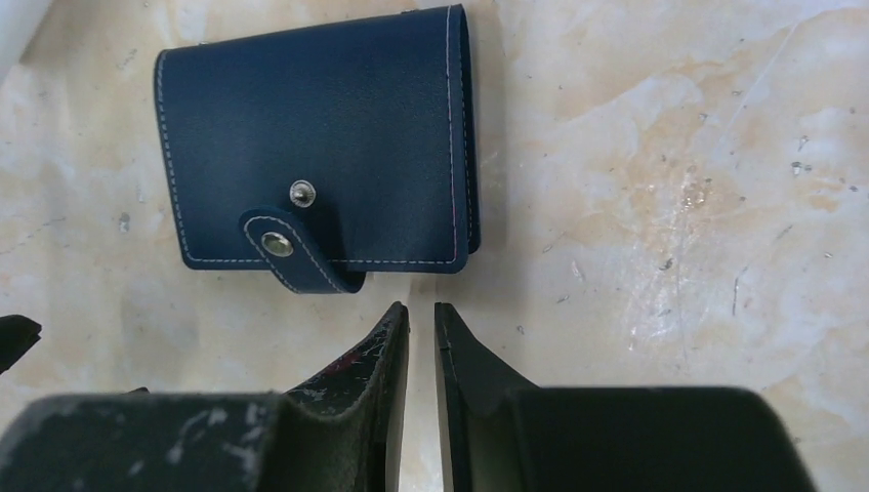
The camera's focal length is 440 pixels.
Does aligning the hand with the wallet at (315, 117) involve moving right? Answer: Nope.
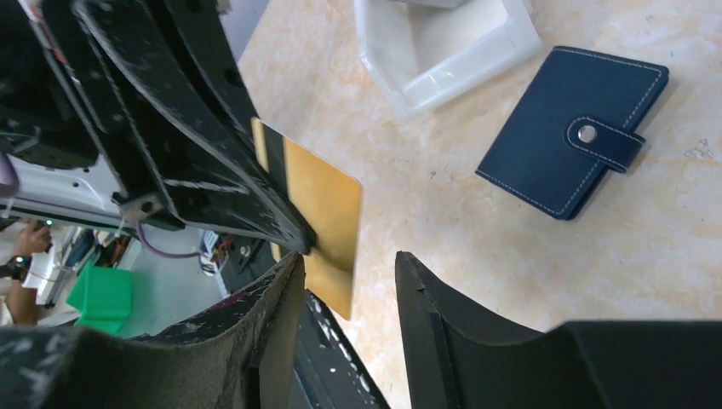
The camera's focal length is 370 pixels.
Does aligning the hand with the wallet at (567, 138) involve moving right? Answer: Yep.
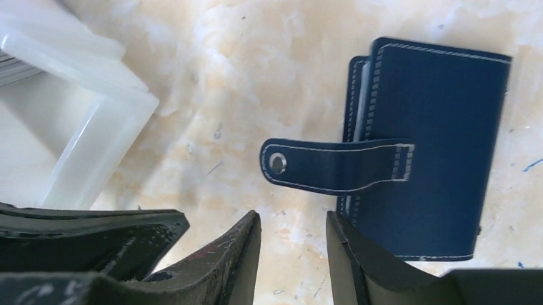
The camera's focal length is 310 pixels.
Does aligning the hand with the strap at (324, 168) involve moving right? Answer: Yep.
